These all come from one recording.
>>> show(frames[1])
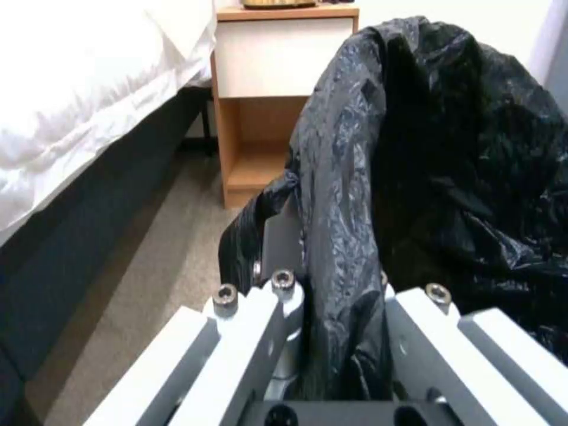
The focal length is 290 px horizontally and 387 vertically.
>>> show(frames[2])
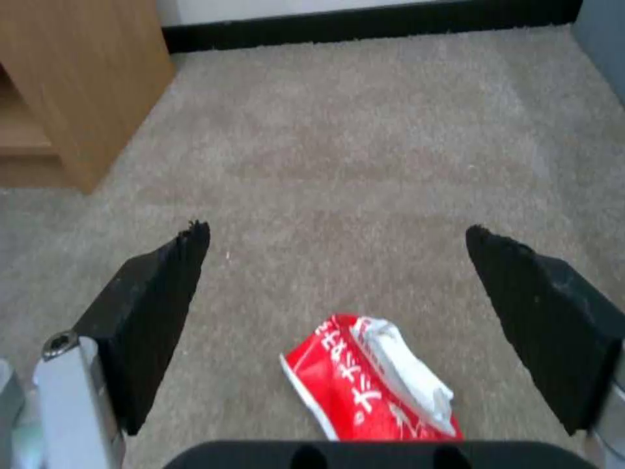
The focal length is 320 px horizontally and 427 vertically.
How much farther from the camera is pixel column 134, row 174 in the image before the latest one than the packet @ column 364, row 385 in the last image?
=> 287 mm
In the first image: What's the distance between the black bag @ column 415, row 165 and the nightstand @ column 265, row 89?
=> 666 mm
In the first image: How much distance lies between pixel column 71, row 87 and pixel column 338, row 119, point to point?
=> 356 mm
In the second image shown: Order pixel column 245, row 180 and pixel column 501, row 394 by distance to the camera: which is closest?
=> pixel column 501, row 394
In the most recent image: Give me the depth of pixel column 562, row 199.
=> 389 mm
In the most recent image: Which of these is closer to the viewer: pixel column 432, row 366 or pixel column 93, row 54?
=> pixel column 432, row 366
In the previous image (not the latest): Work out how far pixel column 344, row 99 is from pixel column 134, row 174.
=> 556 mm
